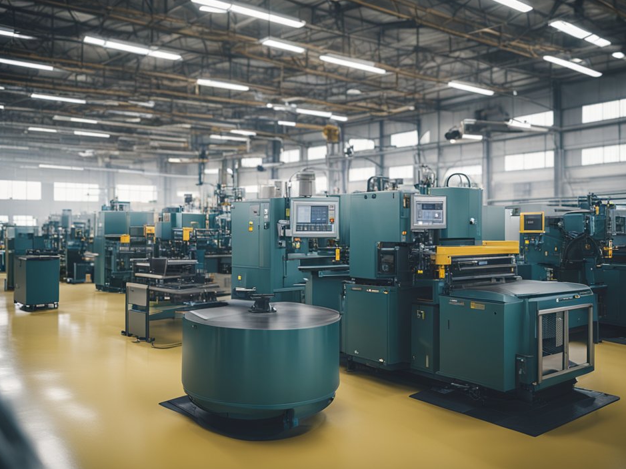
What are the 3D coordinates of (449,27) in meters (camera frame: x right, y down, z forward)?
(2.99, -4.56, 11.10)

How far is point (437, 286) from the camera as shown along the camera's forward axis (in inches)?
190

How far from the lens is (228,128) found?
18467mm

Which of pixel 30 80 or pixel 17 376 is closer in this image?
pixel 17 376

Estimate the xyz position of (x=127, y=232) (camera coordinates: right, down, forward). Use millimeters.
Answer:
(-4242, -44, 11865)

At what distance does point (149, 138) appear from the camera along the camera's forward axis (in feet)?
69.1

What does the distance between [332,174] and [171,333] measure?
1383 centimetres

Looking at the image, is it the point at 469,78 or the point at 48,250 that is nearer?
the point at 48,250

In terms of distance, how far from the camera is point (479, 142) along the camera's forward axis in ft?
54.7

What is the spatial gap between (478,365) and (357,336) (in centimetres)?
145

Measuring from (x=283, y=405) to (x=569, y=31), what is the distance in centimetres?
866

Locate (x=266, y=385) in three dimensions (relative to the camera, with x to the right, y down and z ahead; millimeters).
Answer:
(-340, 1103, 3809)

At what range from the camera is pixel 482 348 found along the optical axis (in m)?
4.33

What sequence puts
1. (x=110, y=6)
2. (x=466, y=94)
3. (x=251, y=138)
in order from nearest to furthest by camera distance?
(x=110, y=6)
(x=466, y=94)
(x=251, y=138)

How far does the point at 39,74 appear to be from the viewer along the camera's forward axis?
15519 mm

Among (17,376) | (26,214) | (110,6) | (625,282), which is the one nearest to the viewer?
(17,376)

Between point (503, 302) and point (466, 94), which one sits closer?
point (503, 302)

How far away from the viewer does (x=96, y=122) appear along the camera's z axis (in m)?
17.1

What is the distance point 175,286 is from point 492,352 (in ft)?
14.1

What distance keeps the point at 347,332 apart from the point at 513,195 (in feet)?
39.1

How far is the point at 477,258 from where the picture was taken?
4925 millimetres

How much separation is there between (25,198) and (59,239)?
10.5m

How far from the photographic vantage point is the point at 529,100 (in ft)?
49.6
